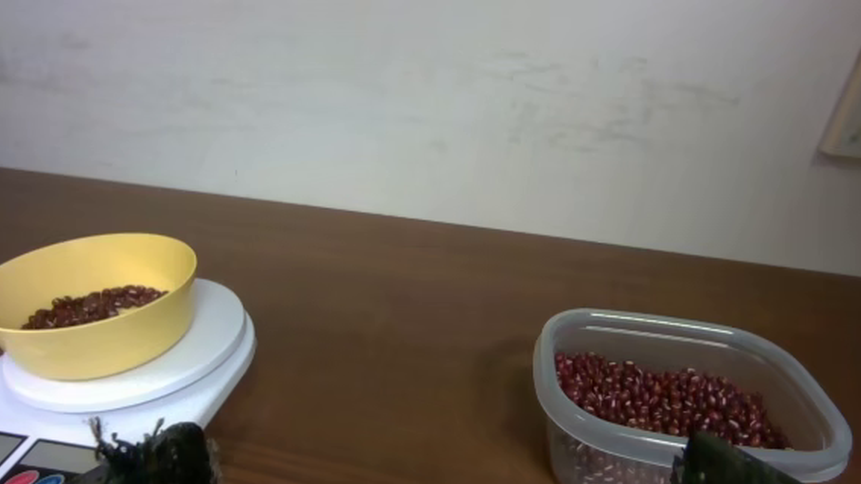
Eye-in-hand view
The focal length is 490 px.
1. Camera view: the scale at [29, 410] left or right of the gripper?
left
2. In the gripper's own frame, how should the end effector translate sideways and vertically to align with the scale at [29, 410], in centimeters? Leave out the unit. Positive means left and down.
[24.4, 11.9]
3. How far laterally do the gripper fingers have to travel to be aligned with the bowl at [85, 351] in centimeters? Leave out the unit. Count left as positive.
20.0
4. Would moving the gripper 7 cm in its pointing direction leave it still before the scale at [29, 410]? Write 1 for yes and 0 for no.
1
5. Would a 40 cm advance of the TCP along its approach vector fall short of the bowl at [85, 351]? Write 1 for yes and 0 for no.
0
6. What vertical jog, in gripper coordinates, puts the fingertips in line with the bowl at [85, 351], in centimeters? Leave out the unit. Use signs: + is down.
7.9
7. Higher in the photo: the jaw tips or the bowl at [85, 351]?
the bowl at [85, 351]
